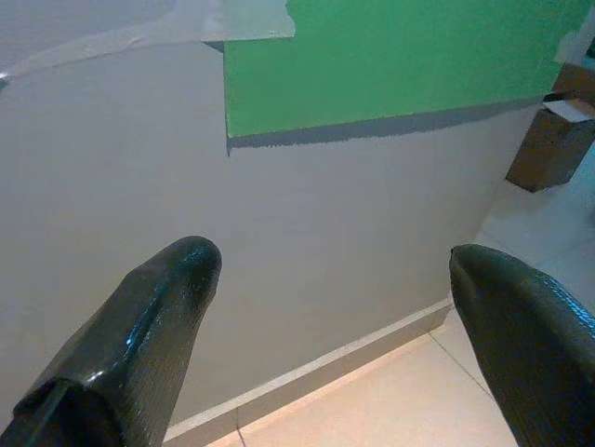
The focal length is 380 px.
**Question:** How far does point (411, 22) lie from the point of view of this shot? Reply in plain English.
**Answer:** The depth at point (411, 22) is 440 mm.

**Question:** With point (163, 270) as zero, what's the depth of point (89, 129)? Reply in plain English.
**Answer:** Measured from the camera, point (89, 129) sits behind point (163, 270) by 264 mm.

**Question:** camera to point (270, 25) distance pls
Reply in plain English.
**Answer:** From the viewpoint of this photo, point (270, 25) is 364 mm away.

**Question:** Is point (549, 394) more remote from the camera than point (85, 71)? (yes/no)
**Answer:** no

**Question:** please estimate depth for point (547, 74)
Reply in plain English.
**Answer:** From where the picture was taken, point (547, 74) is about 650 mm away.

